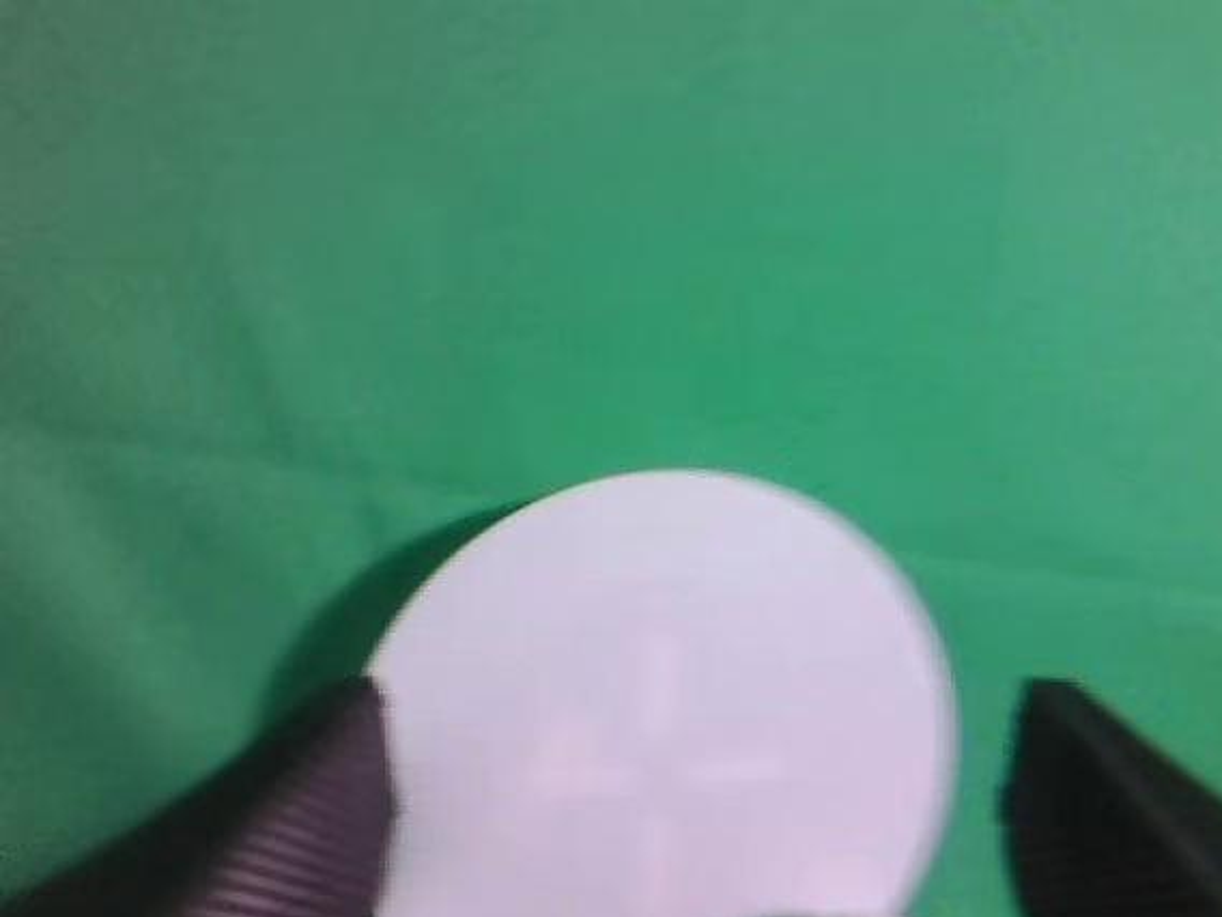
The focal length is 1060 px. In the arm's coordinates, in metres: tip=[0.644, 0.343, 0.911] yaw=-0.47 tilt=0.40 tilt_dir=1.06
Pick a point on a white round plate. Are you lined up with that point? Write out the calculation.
White round plate: pixel (672, 715)
Where the gripper would land: (691, 650)
Gap right in the picture ~ -0.003 m
Gap up in the picture ~ -0.013 m
Picture right, in the arm's axes = (cos(yaw), sin(yaw)) = (cos(-0.47), sin(-0.47)) = (0.892, -0.453)
Picture up, in the arm's axes = (-sin(yaw), cos(yaw)) = (0.453, 0.892)
Move = gap right * picture right + gap up * picture up = -0.003 * (0.892, -0.453) + (-0.013) * (0.453, 0.892) = (-0.009, -0.010) m
New position = tip + move = (0.644, 0.343) + (-0.009, -0.010) = (0.635, 0.333) m
Distance to move = sqrt((-0.009)**2 + (-0.010)**2) = 0.013 m
Lined up (within 0.02 m)? 0.013 < 0.02, so yes
